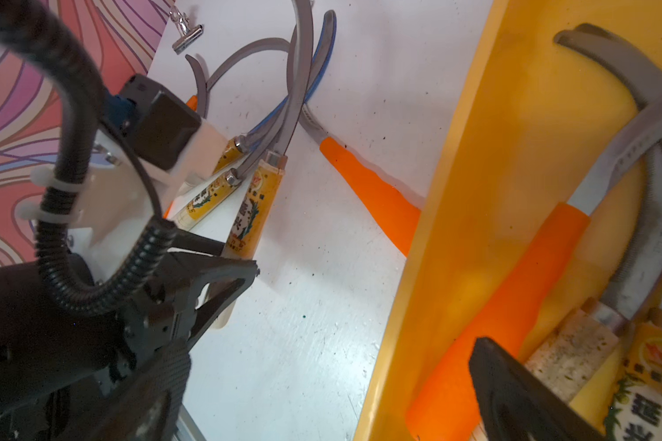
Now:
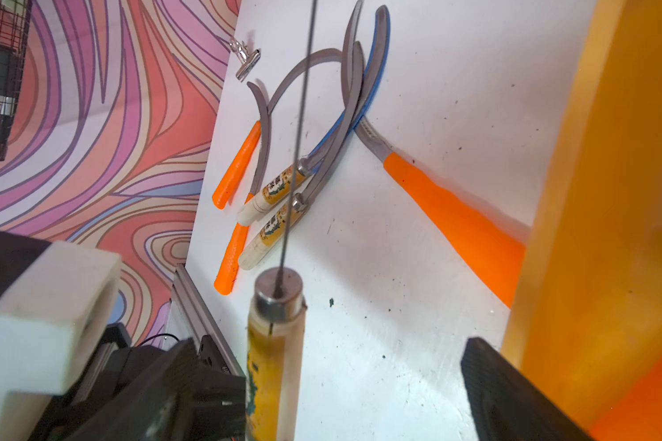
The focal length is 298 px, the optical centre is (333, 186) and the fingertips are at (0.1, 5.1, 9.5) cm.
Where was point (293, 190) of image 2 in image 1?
[229, 165]
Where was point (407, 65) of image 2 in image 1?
[347, 65]
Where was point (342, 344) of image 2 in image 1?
[264, 310]
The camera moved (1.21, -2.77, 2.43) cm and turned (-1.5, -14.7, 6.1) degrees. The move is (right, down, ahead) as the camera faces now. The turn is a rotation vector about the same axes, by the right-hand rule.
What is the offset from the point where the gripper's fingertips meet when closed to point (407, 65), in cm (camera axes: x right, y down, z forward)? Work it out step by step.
Same point in image 1: (347, 65)
Lens distortion: small
With the camera's turn undone = (347, 65) rotated by (1.5, 14.7, -6.1) degrees = (412, 46)
Disparity in y = 46 - 65 = -19 px
Pixels from centre = 46 - 186 = -140 px
Depth = (focal length · move down - pixels from centre · move ahead) / disparity = (298 · (-2.77) - (-140) · 2.43) / (-19) = (-825.46 - (-340.2)) / (-19) = -485.26 / (-19) = 25.5 cm
Right of the camera ≈ 6.3 cm
Down from the camera ≈ -9.7 cm
From the fingertips = (right, down, depth) - fingertips = (6.3, -9.7, 25.5) - (0.1, 5.1, 9.5) = (6.2, -14.8, 16.0) cm
Between the fingers? no
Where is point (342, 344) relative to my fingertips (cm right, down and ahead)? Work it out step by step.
Same point in image 1: (264, 310)
Lens distortion: small
With the camera's turn undone = (264, 310) rotated by (1.5, 14.7, -6.1) degrees = (354, 301)
Disparity in y = 301 - 344 = -43 px
Pixels from centre = 301 - 186 = 115 px
Depth = (focal length · move down - pixels from centre · move ahead) / disparity = (298 · (-2.77) - 115 · 2.43) / (-43) = (-825.46 - 279.45) / (-43) = -1104.91 / (-43) = 25.7 cm
Right of the camera ≈ 0.7 cm
Down from the camera ≈ 12.7 cm
From the fingertips = (right, down, depth) - fingertips = (0.7, 12.7, 25.7) - (0.1, 5.1, 9.5) = (0.6, 7.6, 16.2) cm
Between the fingers? no
